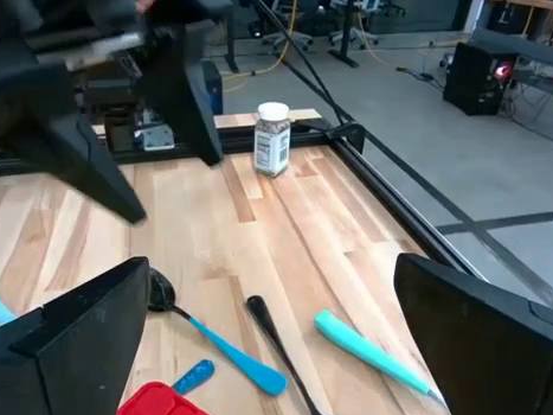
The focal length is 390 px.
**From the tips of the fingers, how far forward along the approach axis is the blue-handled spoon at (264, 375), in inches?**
Roughly 6.4 in.

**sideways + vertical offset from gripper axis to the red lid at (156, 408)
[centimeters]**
The gripper should go 6.3 cm left and 13.4 cm down.

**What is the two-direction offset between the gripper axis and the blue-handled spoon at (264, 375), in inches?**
Shift 0.2 in right and 7.5 in down.

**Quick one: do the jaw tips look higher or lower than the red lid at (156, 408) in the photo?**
In the photo, the jaw tips appear higher than the red lid at (156, 408).

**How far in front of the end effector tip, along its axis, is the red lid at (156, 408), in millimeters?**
That'd be 77 mm.

